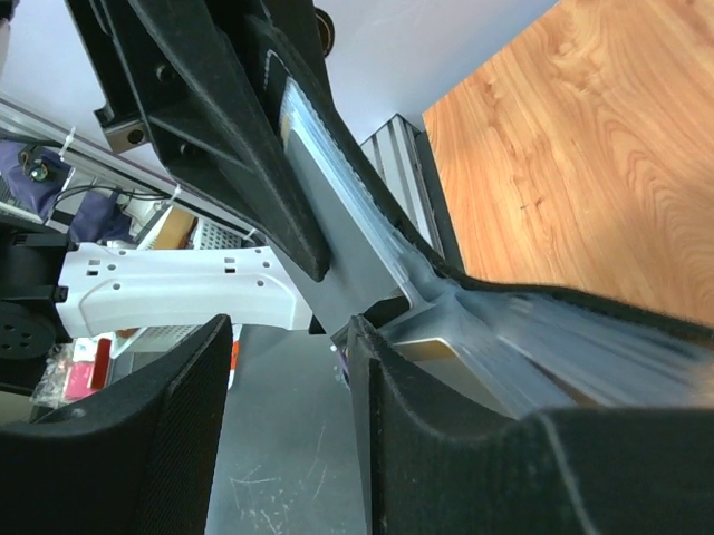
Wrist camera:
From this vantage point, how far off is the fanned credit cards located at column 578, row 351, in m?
About 0.109 m.
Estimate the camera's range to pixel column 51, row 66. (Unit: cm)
I'd say 52.0 cm.
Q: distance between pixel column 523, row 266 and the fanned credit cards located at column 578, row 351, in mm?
Somewhere around 344 mm.
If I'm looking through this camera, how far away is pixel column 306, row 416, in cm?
56.9 cm.
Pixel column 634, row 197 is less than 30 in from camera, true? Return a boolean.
True
